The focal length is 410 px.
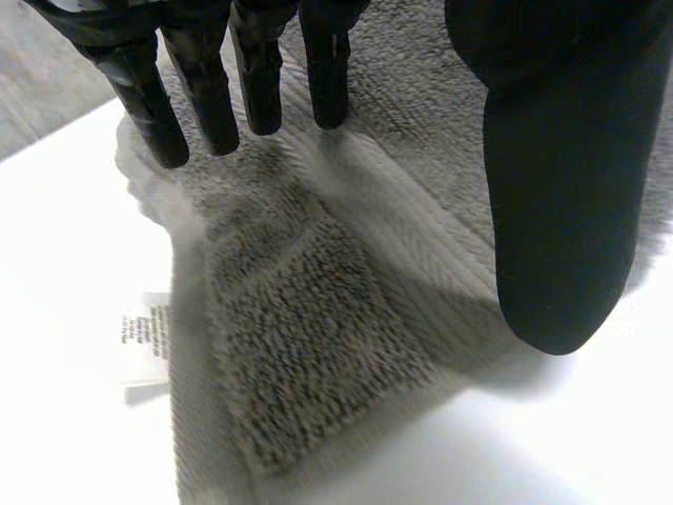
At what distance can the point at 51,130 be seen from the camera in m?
0.618

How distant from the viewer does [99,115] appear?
2.070ft

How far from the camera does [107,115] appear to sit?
24.56 inches

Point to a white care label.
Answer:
[145,337]

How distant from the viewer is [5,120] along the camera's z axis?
1.892ft

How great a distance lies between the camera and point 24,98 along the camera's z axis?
588 mm
